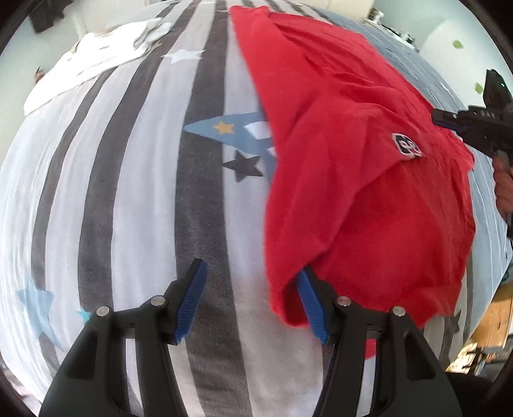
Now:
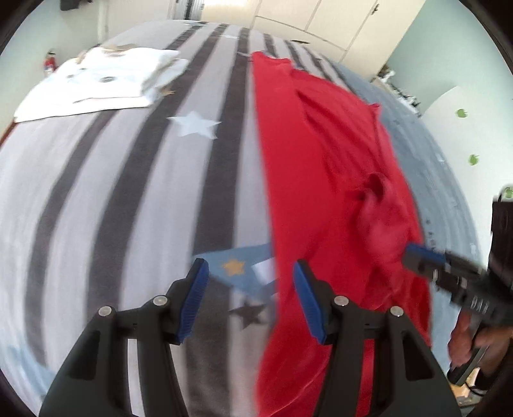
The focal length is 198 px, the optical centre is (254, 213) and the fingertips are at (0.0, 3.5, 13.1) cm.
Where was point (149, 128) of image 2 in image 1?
[144, 66]
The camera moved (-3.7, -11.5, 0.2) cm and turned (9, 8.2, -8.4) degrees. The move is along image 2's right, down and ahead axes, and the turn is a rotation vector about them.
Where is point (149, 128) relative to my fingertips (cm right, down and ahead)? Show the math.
Same point in image 1: (144, 66)
Lens distortion: too large to triangulate
Depth: about 23.0 cm
Right of the camera: about -14.6 cm
Down from the camera: about -11.8 cm
From the fingertips = (right, down, depth) - fingertips = (-14.6, -11.8, 23.0) - (0.0, 3.5, 13.1) = (-14.6, -15.3, 9.9) cm
Between the fingers? no
